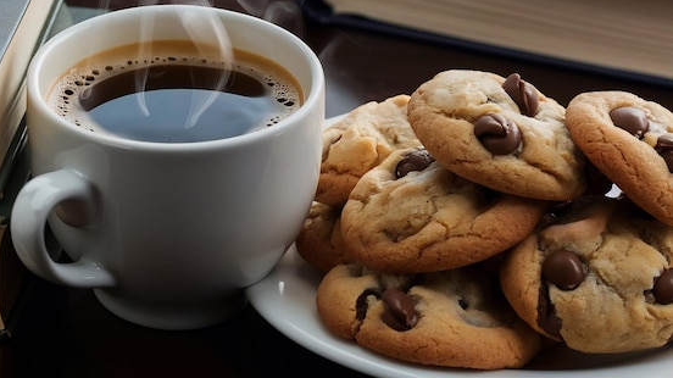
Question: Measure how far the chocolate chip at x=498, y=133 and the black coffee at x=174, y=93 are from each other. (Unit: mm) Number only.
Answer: 108

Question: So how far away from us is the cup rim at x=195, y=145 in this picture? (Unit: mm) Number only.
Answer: 450

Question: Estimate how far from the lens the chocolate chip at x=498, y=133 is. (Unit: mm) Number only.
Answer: 460

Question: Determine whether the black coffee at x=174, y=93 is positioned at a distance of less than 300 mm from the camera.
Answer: No.

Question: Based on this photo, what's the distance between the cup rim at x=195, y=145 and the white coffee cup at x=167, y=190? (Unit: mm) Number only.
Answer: 16

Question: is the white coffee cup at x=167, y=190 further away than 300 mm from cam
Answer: Yes.

